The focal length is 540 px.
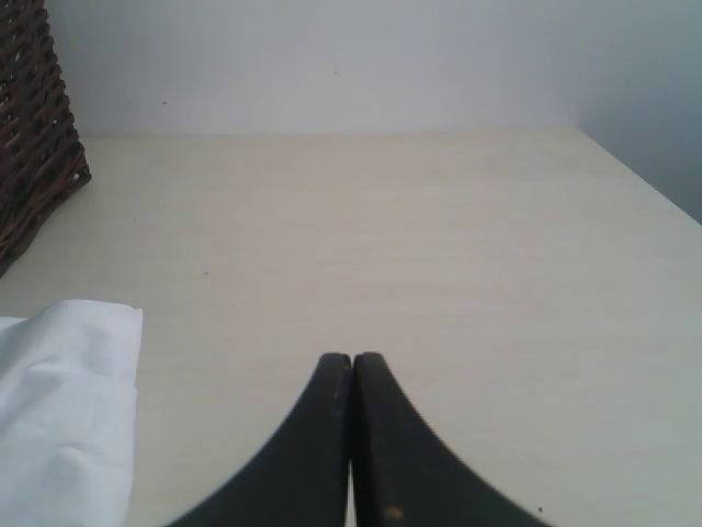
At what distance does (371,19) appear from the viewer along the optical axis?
0.634 m

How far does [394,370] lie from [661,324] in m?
0.215

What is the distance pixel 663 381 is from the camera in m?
0.369

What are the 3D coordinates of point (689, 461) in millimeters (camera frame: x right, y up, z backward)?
(198, -128, -317)

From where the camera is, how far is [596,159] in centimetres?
67.0

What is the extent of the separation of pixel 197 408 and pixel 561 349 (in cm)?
25.3

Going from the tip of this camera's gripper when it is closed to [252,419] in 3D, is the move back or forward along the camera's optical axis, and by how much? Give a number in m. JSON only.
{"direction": "forward", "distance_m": 0.213}

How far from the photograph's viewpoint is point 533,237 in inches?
20.31

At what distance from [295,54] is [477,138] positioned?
0.850ft

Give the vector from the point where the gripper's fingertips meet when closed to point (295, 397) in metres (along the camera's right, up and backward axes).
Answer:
(-0.034, -0.068, -0.228)

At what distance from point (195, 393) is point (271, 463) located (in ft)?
0.971

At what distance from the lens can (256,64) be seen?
655mm

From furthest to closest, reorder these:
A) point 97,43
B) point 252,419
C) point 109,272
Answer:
1. point 97,43
2. point 109,272
3. point 252,419

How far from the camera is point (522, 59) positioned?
2.236ft

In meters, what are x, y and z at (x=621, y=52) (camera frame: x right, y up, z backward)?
(0.342, 0.239, -0.687)

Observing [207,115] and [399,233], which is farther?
[207,115]

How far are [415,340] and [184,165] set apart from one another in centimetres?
37.0

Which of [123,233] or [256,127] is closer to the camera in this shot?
[123,233]

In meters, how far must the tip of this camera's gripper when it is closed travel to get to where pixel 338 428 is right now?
0.035

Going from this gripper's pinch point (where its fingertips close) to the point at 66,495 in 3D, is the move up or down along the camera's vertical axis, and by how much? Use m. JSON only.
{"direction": "down", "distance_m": 0.078}

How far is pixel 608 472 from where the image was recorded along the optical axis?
310 mm

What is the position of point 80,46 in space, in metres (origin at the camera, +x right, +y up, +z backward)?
(-0.308, 0.224, -0.626)

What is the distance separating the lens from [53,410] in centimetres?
27.5

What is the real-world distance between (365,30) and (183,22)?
0.209 meters

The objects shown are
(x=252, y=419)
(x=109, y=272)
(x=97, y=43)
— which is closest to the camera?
(x=252, y=419)

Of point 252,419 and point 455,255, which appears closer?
point 252,419

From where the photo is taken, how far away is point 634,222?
544 mm
